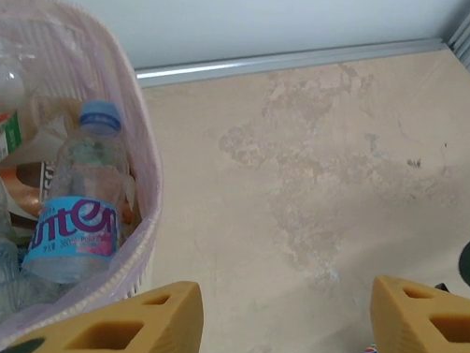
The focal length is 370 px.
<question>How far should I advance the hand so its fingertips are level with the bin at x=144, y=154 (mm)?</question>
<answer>Estimated 146 mm.</answer>
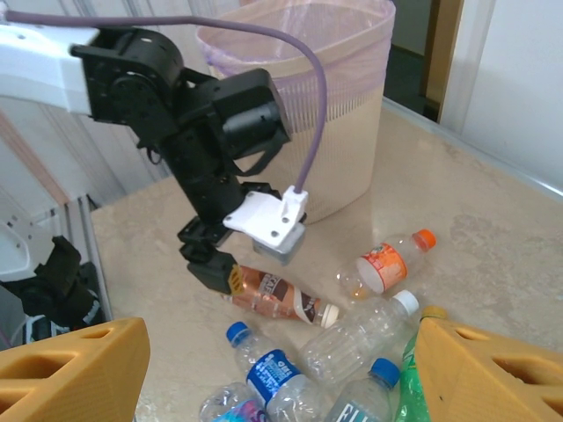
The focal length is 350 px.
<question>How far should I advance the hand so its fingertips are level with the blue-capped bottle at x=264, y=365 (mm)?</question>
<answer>Estimated 205 mm.</answer>
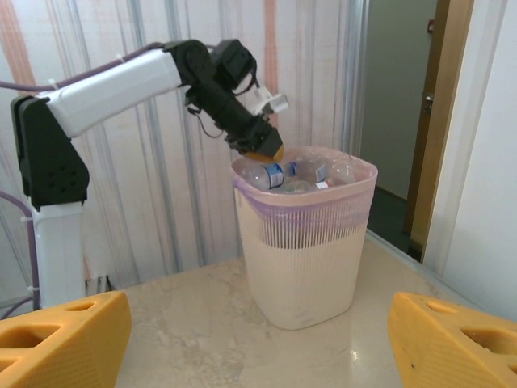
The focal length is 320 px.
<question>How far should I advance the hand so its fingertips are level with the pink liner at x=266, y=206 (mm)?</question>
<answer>Estimated 377 mm.</answer>
